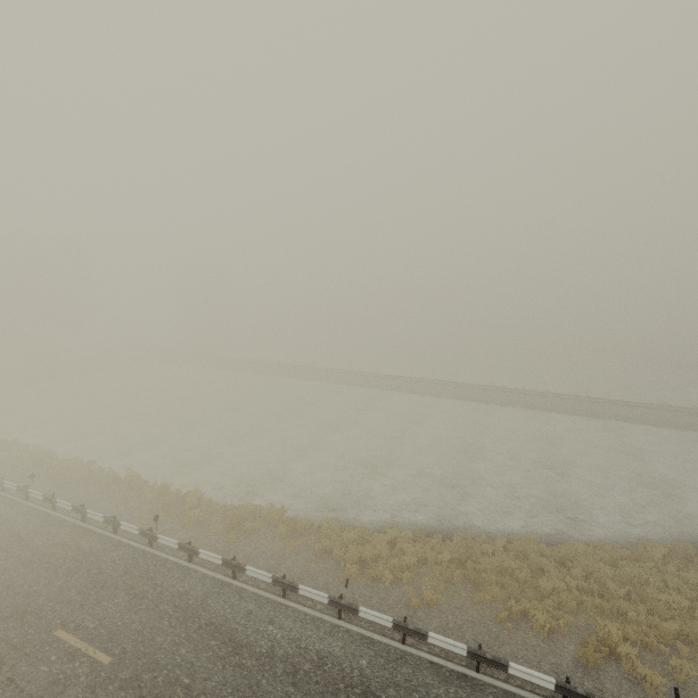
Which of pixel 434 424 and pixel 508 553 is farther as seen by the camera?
pixel 434 424

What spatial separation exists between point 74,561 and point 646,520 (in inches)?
972

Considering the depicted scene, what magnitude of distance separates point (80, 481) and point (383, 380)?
29.6 metres

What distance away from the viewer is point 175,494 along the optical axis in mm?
17815

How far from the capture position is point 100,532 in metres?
14.9

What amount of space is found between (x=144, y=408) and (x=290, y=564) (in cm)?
2607

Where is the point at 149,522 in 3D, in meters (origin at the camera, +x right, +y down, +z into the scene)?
(-8.76, 7.63, 15.94)

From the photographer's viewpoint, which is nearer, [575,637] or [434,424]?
[575,637]

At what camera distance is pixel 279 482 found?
20712 mm

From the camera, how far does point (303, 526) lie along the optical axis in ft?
50.5

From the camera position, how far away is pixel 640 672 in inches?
381

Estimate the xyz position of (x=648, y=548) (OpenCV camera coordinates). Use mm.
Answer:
(11918, 7957, 14730)

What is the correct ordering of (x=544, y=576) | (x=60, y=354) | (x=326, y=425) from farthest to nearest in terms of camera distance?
(x=60, y=354), (x=326, y=425), (x=544, y=576)

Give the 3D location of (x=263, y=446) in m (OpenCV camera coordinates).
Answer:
(-6.04, 6.96, 25.69)

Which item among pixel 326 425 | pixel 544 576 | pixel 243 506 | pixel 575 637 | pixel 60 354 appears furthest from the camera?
pixel 60 354

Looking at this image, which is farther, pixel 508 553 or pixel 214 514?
pixel 214 514
